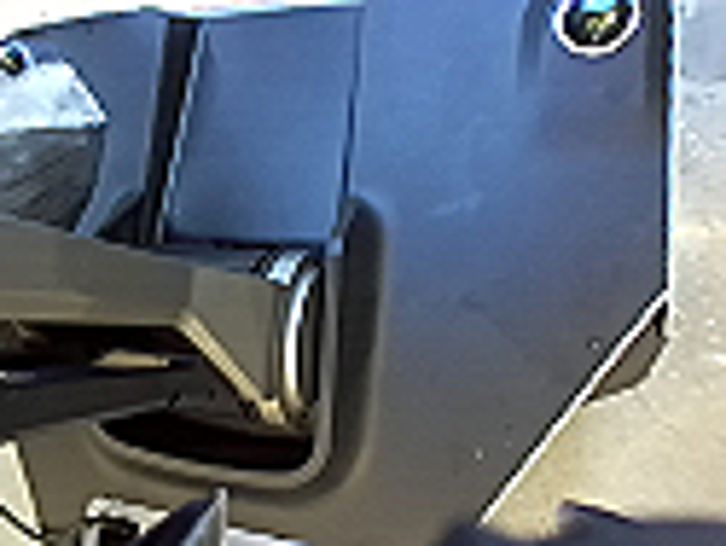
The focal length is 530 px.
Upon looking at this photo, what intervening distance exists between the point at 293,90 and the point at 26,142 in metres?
0.25

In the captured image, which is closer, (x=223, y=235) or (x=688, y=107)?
(x=223, y=235)

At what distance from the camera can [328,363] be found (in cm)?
37.9

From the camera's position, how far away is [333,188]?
1.464 feet

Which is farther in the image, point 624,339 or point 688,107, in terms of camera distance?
point 688,107

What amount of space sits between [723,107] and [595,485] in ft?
1.49

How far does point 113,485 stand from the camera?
471 millimetres

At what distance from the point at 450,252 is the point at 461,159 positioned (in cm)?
7.4

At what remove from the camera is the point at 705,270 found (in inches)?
24.75

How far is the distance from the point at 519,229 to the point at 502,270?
0.03 metres

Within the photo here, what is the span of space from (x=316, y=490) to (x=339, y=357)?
105 mm

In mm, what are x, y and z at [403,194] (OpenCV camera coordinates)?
(31, -62, 417)

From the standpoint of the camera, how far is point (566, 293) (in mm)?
388

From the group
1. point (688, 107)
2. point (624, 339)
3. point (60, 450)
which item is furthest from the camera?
point (688, 107)

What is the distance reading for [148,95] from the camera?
510mm

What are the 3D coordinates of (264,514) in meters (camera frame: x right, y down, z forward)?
(-0.078, 0.191, 0.408)

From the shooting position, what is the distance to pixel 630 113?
1.290 ft

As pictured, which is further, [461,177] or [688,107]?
[688,107]

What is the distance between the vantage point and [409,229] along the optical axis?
0.41 m

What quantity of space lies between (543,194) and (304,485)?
0.928ft

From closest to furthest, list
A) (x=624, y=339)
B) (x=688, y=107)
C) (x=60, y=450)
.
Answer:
1. (x=624, y=339)
2. (x=60, y=450)
3. (x=688, y=107)

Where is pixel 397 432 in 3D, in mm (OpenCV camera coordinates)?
(25, 119, 392)

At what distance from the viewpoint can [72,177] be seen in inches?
12.13
